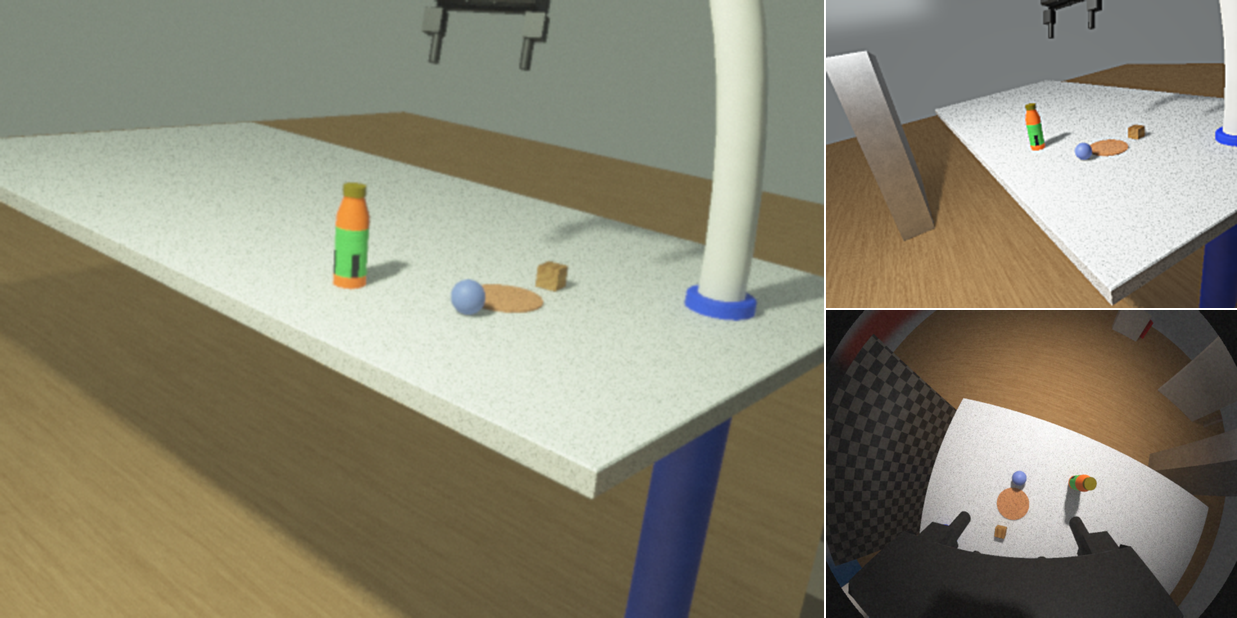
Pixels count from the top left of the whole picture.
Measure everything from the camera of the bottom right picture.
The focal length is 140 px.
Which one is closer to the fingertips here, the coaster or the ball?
The ball
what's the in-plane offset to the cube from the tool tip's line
Left by 79 millimetres and down by 184 millimetres
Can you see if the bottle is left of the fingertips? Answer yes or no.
No
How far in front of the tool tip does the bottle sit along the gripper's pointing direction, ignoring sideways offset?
About 177 millimetres
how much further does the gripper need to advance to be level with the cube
About 218 millimetres
